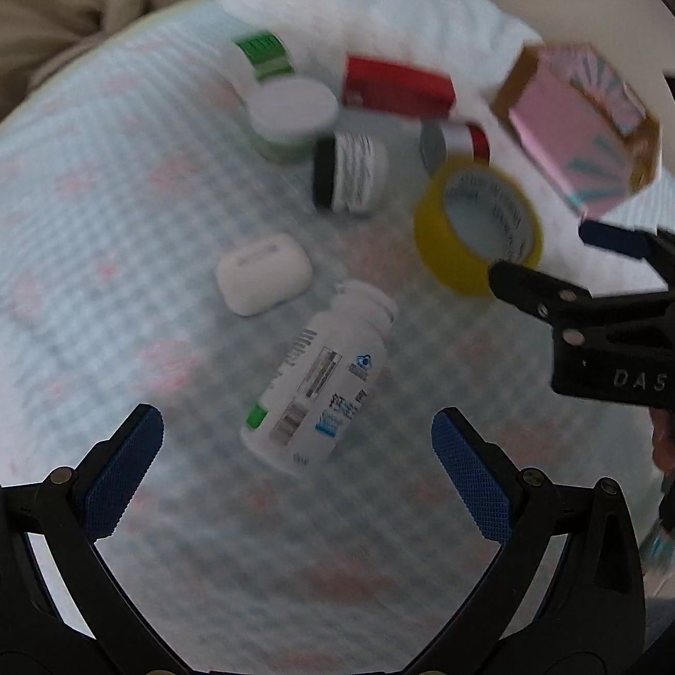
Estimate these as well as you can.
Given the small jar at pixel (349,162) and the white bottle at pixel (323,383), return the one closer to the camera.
The white bottle
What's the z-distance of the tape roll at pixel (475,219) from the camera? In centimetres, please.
24.1 cm
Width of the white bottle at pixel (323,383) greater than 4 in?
No
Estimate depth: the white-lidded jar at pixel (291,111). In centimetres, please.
22.5 cm
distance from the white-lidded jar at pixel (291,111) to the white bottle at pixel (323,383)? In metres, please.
0.217 m
